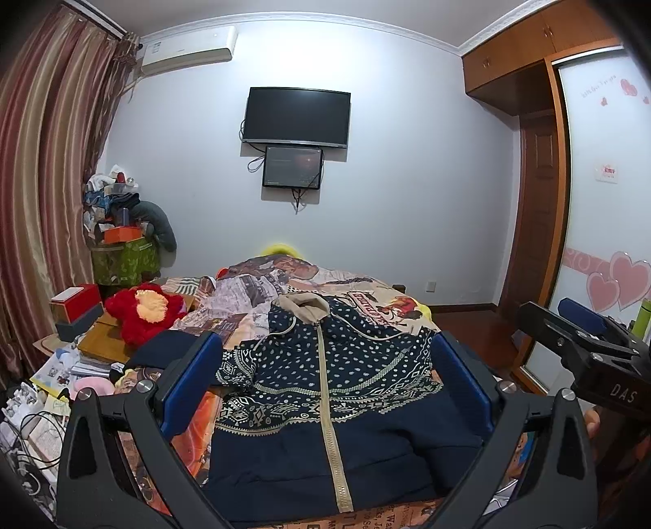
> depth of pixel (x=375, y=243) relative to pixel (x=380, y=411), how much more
about 158cm
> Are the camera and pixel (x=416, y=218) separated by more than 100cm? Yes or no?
yes
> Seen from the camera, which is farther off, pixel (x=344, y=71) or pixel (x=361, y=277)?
pixel (x=344, y=71)
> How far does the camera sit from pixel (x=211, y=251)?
about 177cm
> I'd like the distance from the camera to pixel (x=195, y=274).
about 179cm
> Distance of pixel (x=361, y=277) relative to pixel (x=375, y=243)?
about 88cm
